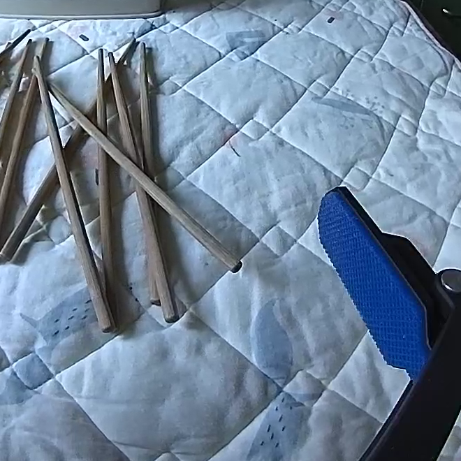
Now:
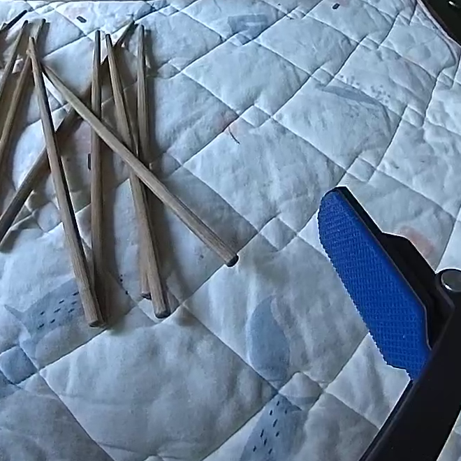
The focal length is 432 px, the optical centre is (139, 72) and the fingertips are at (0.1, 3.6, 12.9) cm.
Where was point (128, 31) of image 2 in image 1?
[130, 49]
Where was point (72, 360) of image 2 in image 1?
[86, 364]
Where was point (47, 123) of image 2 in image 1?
[55, 139]
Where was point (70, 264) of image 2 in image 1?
[81, 274]
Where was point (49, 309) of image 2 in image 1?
[63, 316]
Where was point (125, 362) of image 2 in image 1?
[137, 364]
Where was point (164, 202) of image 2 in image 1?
[169, 213]
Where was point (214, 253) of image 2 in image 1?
[218, 261]
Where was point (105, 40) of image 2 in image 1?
[108, 58]
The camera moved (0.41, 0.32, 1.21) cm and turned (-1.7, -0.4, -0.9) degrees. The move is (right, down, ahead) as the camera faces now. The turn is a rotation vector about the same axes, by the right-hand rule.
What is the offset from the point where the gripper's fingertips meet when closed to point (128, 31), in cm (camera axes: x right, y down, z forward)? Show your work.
In image 1: (130, 49)
Lens distortion: small
Without the rotation = (130, 49) rotated by (1.7, 0.4, 0.9) degrees = (133, 36)
Shift in x = 133 - 128 = 5 px, too small to triangulate
Depth by eye ≈ 36.7 cm
Right of the camera = (x - centre x) × depth / focal length = (128 - 139) × 36.7 / 432 = -0.9 cm
Down from the camera = (y - centre y) × depth / focal length = (31 - 72) × 36.7 / 432 = -3.5 cm
From the fingertips = (right, down, depth) - fingertips = (-0.9, -3.5, 36.7) - (0.1, 3.6, 12.9) = (-1.0, -7.1, 23.8) cm
Between the fingers? no
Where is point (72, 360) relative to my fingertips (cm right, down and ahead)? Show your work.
In image 1: (86, 364)
Lens distortion: too large to triangulate
Depth by eye ≈ 15.7 cm
Right of the camera ≈ -3.0 cm
Down from the camera ≈ 12.6 cm
From the fingertips = (right, down, depth) - fingertips = (-3.0, 12.6, 15.7) - (0.1, 3.6, 12.9) = (-3.1, 9.0, 2.8) cm
Between the fingers? no
